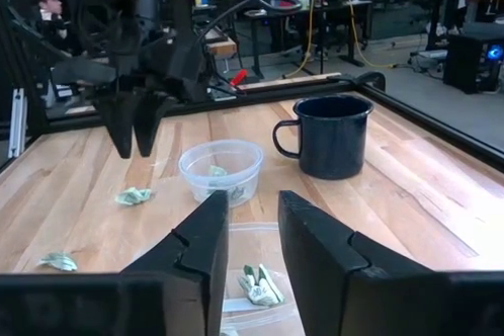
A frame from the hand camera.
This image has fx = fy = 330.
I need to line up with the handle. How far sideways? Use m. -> 0.072m to the right
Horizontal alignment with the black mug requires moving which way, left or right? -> right
